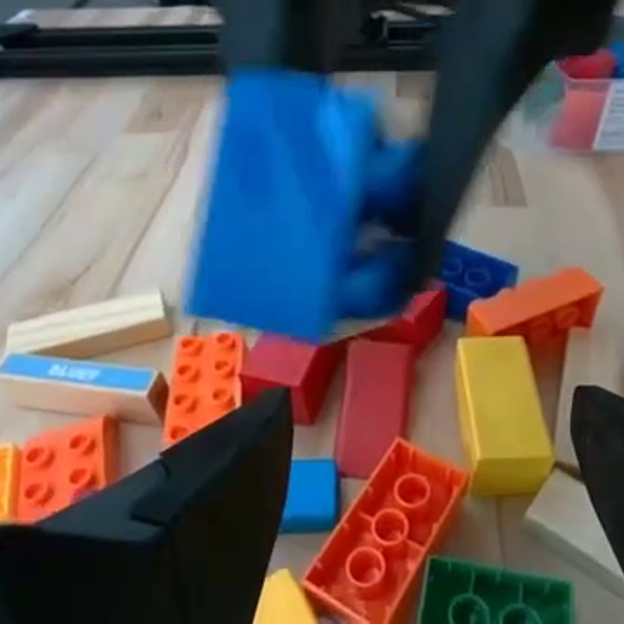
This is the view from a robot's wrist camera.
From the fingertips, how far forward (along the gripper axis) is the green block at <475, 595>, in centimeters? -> Around 4.3 cm to go.
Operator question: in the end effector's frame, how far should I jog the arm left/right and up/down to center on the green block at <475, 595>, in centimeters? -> Go 2.1 cm to the right and 9.2 cm down.
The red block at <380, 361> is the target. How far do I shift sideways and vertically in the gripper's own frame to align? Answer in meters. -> To line the gripper up with the red block at <380, 361> in its own frame, it should move 0.010 m to the left and 0.049 m down.
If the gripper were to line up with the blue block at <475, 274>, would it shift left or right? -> Right.
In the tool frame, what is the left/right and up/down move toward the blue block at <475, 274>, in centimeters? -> The in-plane displacement from the gripper axis to the blue block at <475, 274> amounts to 3.9 cm to the right and 2.3 cm down.
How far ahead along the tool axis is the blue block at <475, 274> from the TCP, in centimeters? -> Approx. 18.3 cm.
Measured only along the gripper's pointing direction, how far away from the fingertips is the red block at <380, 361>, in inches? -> Around 5.2 in to go.
